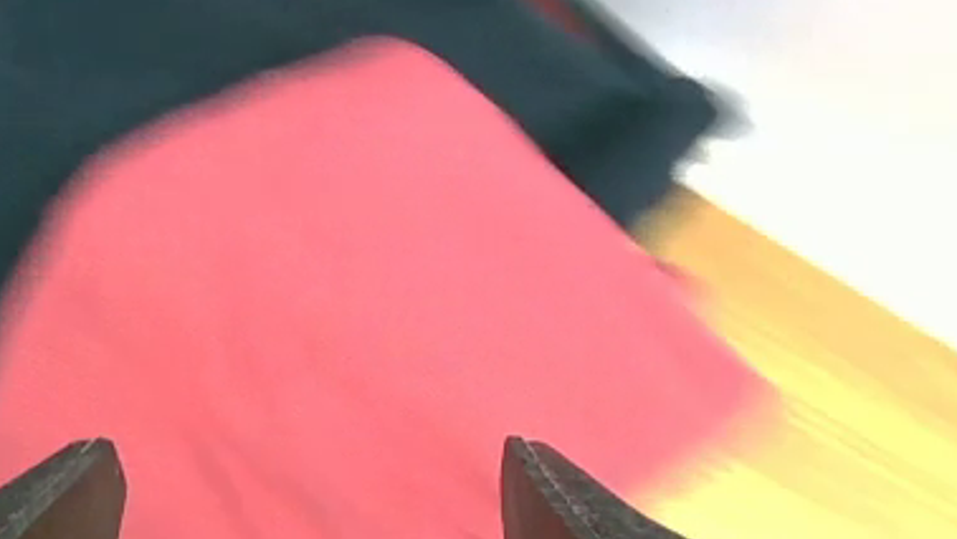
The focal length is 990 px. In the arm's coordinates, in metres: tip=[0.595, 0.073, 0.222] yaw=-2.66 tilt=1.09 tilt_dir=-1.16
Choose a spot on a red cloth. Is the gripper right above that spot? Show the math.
Red cloth: pixel (327, 284)
Where the gripper would land: (261, 501)
Offset right in the image ≈ 0.017 m
Offset up in the image ≈ 0.061 m
Image right, in the arm's axes = (cos(yaw), sin(yaw)) = (cos(-2.66), sin(-2.66)) = (-0.886, -0.463)
Image up, in the arm's axes = (-sin(yaw), cos(yaw)) = (0.463, -0.886)
Move = offset right × image right + offset up × image up = 0.017 × (-0.886, -0.463) + 0.061 × (0.463, -0.886) = (0.013, -0.062) m
Target = tip + move = (0.595, 0.073) + (0.013, -0.062) = (0.608, 0.011) m
Length of the move = √(0.013² + (-0.062)²) = 0.063 m
Lined up (within 0.02 m)? 0.063 ≥ 0.02, so no
